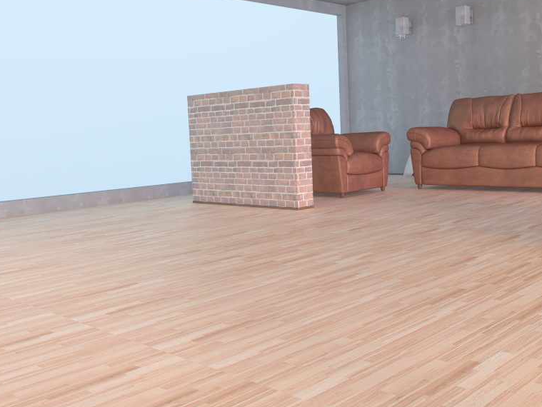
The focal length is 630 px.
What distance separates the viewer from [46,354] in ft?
6.48

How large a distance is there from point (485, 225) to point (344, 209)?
1389mm

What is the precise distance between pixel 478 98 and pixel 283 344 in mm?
5751

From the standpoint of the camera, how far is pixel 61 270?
3249 mm

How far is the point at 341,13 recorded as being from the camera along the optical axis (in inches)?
360

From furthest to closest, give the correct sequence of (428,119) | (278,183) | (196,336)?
(428,119), (278,183), (196,336)

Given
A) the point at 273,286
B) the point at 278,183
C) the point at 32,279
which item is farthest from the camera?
the point at 278,183

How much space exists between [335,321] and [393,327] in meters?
0.20

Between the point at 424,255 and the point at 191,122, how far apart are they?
3.54m

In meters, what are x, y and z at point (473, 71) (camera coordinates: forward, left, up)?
(7.94, -2.56, 1.66)

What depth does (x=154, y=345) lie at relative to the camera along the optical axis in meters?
2.01

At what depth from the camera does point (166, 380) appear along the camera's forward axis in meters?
1.71

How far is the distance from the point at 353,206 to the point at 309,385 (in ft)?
12.6

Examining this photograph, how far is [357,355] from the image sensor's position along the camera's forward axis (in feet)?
6.03

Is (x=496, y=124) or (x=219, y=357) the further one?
(x=496, y=124)

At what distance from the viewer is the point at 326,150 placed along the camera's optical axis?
6.10 metres

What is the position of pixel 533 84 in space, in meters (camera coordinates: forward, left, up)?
(7.44, -3.11, 1.41)

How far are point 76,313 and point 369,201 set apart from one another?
3771 mm

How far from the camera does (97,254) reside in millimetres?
3673

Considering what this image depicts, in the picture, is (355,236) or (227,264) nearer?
(227,264)

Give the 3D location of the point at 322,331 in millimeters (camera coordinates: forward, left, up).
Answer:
(2071, -168, -418)

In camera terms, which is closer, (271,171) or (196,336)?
(196,336)

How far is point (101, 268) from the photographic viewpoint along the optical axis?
10.7ft
